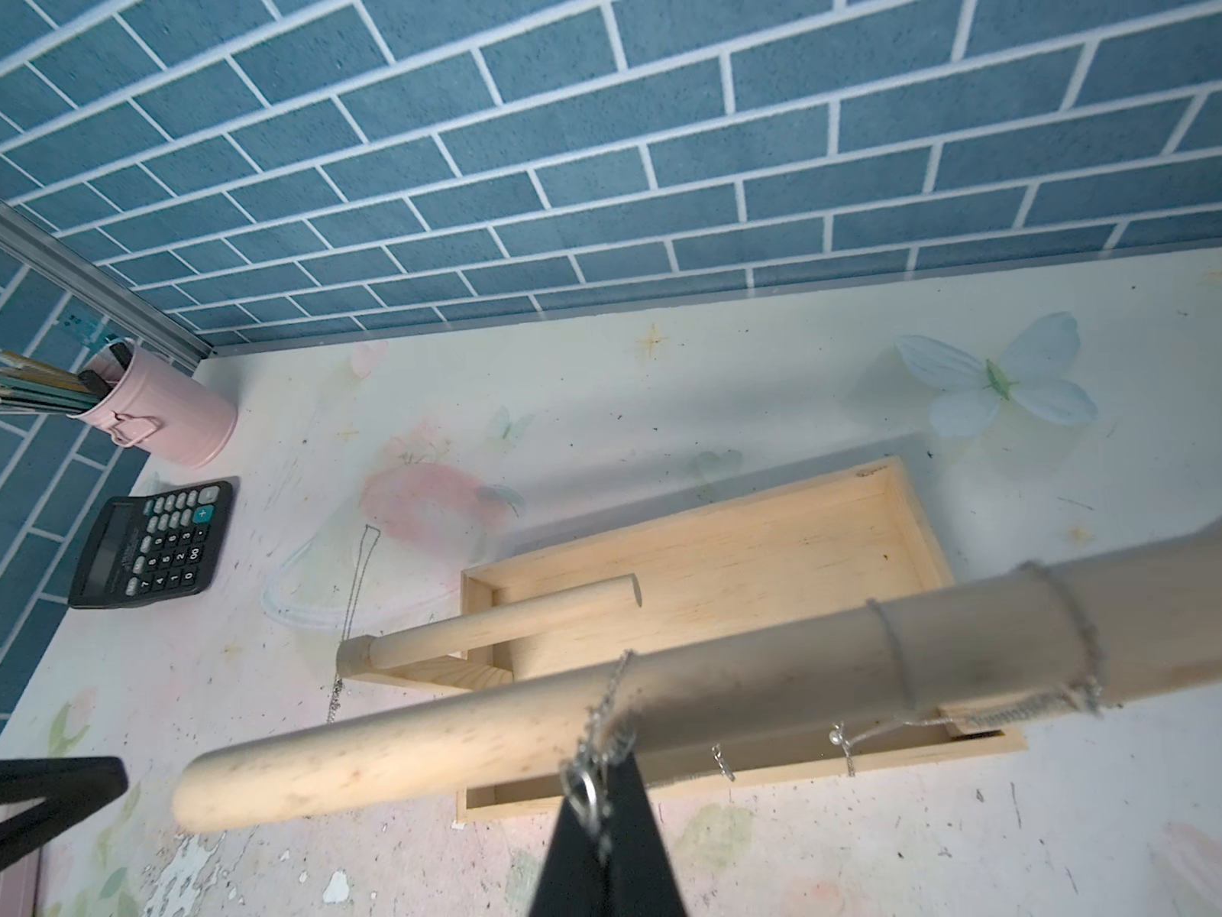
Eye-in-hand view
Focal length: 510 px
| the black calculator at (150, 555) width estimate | 15.7 cm |
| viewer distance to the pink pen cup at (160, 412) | 55.0 cm |
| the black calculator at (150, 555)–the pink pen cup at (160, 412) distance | 14.2 cm |
